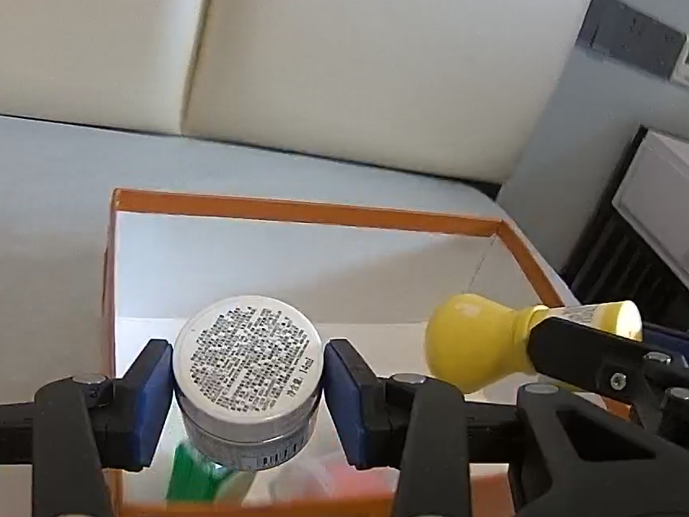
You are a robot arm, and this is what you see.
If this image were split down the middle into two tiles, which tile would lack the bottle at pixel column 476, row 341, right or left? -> left
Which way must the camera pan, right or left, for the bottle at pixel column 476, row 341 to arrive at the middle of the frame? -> right
